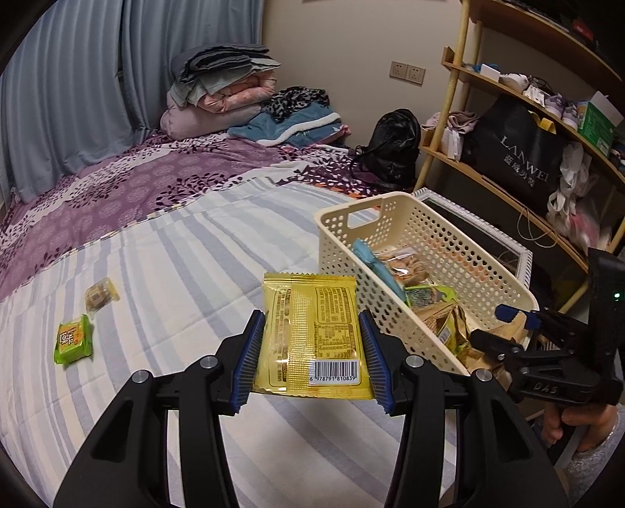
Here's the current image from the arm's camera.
i need the depth for point column 211, row 240
Measure in centimetres. Tell me briefly.
Roughly 40.7 centimeters.
What's the z-distance of point column 362, row 137 from the camera in centimetres? Tell me briefly.
113.1 centimeters.
which is deeper point column 448, row 169 or point column 489, row 324
Answer in a sentence.
Point column 448, row 169 is deeper.
What's the distance to point column 277, row 459 from the camera position in centimetres? Tell me briefly.
Depth: 16.6 centimeters.
Compare point column 342, row 133 with point column 385, row 284: which one is closer to the camera? Answer in a sentence.
Point column 385, row 284 is closer.
